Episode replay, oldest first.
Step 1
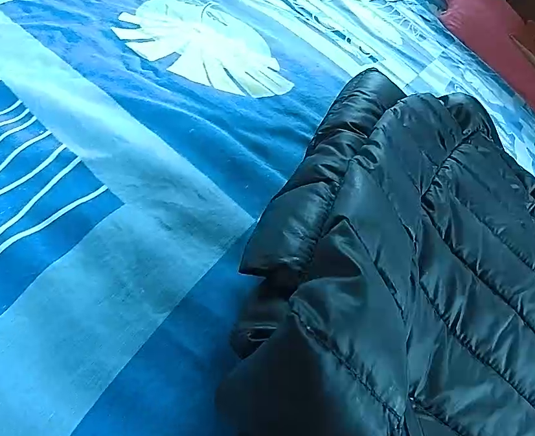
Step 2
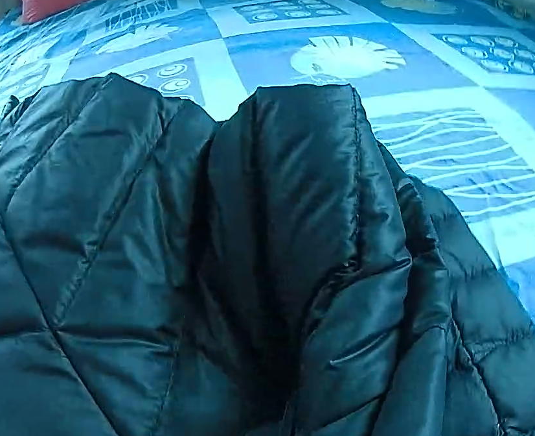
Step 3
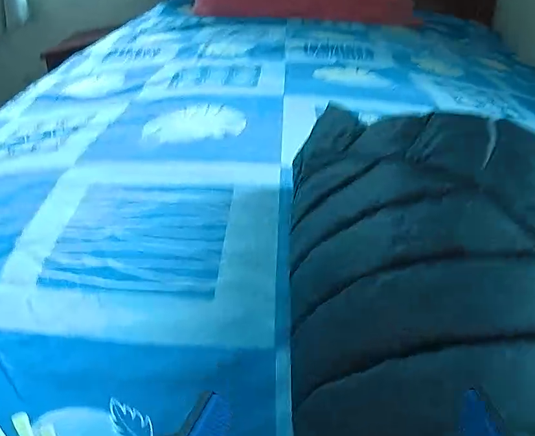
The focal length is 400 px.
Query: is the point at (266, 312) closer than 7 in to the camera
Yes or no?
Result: no
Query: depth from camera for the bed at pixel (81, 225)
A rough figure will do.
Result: The depth is 13 in.
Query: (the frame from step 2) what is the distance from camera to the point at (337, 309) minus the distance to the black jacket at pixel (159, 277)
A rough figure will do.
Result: Just about -2 in.
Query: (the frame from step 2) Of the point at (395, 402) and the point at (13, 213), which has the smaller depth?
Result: The closer one is the point at (395, 402).
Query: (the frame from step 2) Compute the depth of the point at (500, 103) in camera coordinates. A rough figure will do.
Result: Its depth is about 13 in.
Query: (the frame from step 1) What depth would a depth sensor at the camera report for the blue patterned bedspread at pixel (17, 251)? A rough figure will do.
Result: About 5 in from the camera.
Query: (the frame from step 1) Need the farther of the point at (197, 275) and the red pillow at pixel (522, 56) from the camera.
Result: The red pillow at pixel (522, 56) is farther.
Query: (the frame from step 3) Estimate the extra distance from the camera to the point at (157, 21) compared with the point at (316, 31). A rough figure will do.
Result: The gap is 7 in.
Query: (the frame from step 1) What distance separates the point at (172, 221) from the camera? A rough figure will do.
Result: Somewhere near 6 in.
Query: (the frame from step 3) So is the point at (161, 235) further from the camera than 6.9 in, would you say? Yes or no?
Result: yes
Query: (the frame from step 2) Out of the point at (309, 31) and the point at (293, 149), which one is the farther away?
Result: The point at (309, 31) is further away.
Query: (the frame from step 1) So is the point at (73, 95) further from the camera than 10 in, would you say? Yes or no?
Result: no
